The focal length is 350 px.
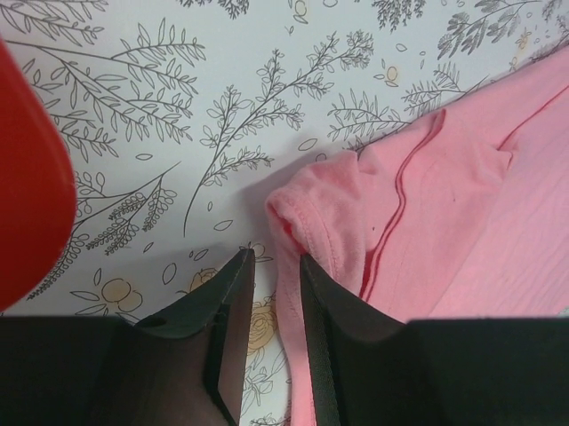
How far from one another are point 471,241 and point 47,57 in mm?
247

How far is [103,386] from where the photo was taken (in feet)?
0.105

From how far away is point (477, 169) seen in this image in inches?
8.67

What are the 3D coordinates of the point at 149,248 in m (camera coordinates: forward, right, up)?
(0.140, -0.051, -0.013)

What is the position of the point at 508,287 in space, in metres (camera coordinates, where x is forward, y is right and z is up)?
(0.333, 0.224, -0.069)

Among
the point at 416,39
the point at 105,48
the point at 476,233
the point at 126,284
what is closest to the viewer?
the point at 105,48

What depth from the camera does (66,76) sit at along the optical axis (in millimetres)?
111

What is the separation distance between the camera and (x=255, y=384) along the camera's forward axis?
0.629 feet

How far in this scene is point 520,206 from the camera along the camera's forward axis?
0.300 metres

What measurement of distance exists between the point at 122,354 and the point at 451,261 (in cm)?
22.9

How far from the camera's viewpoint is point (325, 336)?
0.071 m

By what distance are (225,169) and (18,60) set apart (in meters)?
0.076

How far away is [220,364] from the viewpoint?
74 millimetres

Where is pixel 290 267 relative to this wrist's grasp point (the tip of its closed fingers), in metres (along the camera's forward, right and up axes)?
(0.007, 0.007, -0.005)

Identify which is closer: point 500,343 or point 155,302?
point 500,343

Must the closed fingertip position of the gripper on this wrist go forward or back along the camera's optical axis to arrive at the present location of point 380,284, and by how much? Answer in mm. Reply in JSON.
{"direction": "forward", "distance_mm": 39}

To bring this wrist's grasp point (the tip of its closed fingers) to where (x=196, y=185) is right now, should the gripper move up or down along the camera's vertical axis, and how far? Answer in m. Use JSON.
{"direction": "up", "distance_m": 0.030}

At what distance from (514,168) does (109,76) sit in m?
0.289

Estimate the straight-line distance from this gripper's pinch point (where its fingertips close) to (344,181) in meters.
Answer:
0.047

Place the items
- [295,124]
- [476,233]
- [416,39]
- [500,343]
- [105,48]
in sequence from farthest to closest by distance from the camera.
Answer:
[476,233] > [416,39] > [295,124] > [105,48] > [500,343]

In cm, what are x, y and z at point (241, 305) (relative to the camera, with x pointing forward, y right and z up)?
(10.9, -1.1, -2.8)

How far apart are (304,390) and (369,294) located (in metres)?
0.073

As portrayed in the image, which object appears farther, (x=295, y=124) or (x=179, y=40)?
(x=295, y=124)

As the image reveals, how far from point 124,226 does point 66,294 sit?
3.2 centimetres

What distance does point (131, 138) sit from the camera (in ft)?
0.413

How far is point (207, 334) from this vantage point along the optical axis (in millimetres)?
64

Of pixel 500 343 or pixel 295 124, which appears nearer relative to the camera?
pixel 500 343
